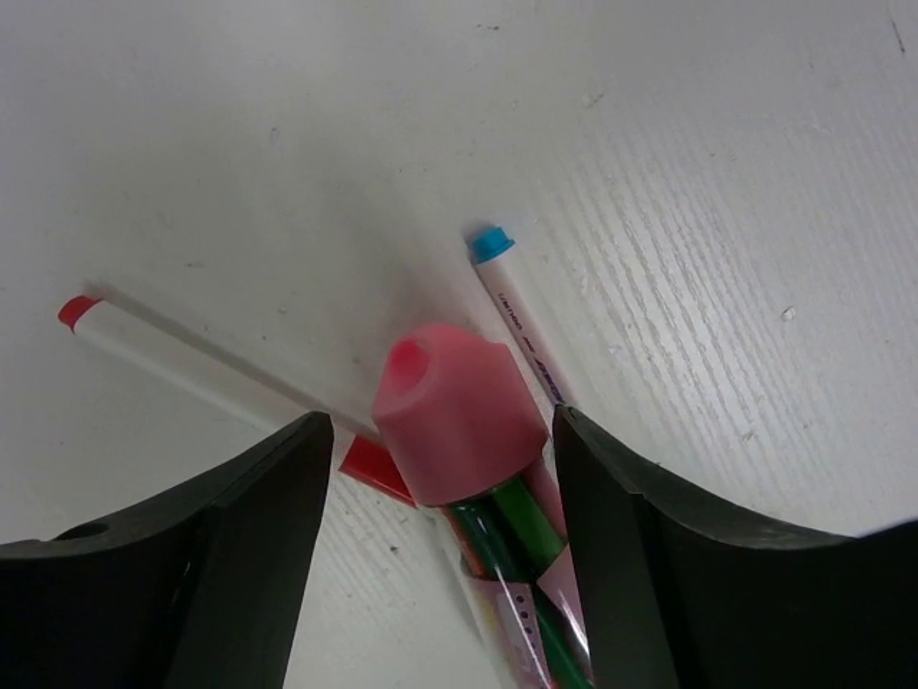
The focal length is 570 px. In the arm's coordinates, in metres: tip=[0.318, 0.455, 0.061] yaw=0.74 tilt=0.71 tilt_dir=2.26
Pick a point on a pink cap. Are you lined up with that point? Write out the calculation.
Pink cap: pixel (456, 416)
Spot straight below the gripper: (442, 421)
Offset right in the image: about 0.003 m
Offset up in the image: about 0.005 m
Image right, in the arm's axes = (cos(yaw), sin(yaw)) = (cos(0.74), sin(0.74)) = (0.738, 0.674)
Image up, in the arm's axes = (-sin(yaw), cos(yaw)) = (-0.674, 0.738)
Move = offset right * image right + offset up * image up = 0.003 * (0.738, 0.674) + 0.005 * (-0.674, 0.738) = (-0.001, 0.006) m
New position = tip + move = (0.318, 0.455) + (-0.001, 0.006) = (0.317, 0.461) m
Length of the move = sqrt((-0.001)^2 + 0.006^2) = 0.006 m
Lined up (within 0.02 m)? 0.006 < 0.02, so yes
